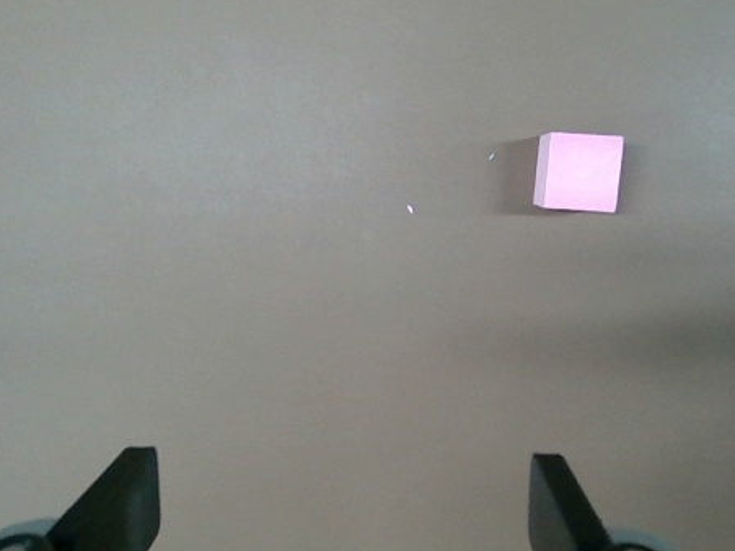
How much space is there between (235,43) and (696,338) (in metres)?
0.514

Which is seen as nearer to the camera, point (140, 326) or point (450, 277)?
point (450, 277)

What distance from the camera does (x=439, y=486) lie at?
63.2cm

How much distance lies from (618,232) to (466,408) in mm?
220

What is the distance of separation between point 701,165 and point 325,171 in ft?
1.134

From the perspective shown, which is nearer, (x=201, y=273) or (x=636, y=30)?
(x=636, y=30)

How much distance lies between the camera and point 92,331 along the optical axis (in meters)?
0.648

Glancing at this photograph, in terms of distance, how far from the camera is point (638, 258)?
57.8 centimetres

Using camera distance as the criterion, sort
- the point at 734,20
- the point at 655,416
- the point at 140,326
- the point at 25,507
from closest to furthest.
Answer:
the point at 734,20, the point at 655,416, the point at 140,326, the point at 25,507

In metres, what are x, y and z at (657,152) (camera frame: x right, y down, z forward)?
(0.264, -0.112, 0.561)

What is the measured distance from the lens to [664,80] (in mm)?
551

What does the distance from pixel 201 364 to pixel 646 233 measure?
17.59 inches

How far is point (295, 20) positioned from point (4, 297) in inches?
16.03

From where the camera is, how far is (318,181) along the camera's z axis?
0.600m

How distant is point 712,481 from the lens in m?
0.600

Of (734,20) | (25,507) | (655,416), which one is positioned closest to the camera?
(734,20)

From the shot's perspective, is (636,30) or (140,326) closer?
(636,30)

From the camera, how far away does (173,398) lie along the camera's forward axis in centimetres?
64.9

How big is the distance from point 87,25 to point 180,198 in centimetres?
18.8

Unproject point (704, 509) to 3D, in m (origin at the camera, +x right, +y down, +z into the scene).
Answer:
(0.325, 0.225, 0.605)

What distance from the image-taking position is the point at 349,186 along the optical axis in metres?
0.597

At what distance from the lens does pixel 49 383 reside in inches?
26.06

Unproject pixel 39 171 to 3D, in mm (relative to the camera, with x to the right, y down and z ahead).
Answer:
(-325, -103, 629)
